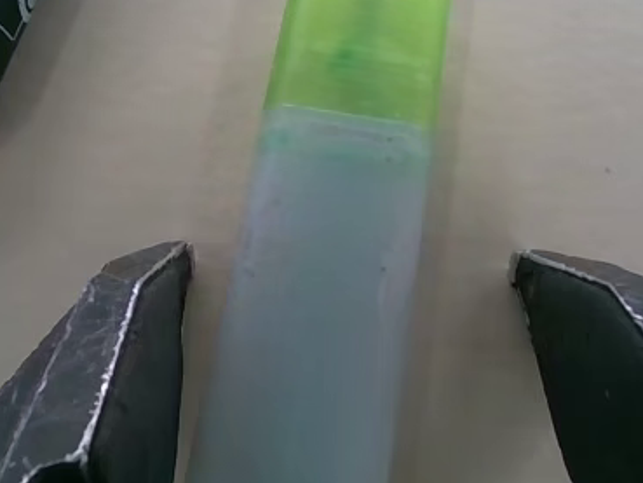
Input: how far away is the highlighter @ (335, 300) from the camera in this shot
Give it in mm. Tell me briefly.
Output: From where the picture was taken, the highlighter @ (335, 300) is about 90 millimeters away.
Input: how far away is the spot at pixel (108, 27) from the camera in this shot
Give it in mm. Tell me briefly.
Output: From where the picture was taken, the spot at pixel (108, 27) is about 112 millimeters away.
Input: how far away is the spot at pixel (527, 102) from the camera in this shot
Give it in mm. Tell me briefly.
Output: From where the picture was taken, the spot at pixel (527, 102) is about 113 millimeters away.
Input: how far away is the spot at pixel (622, 288) from the camera in this shot
Give it in mm. Tell me briefly.
Output: From where the picture was taken, the spot at pixel (622, 288) is about 79 millimeters away.
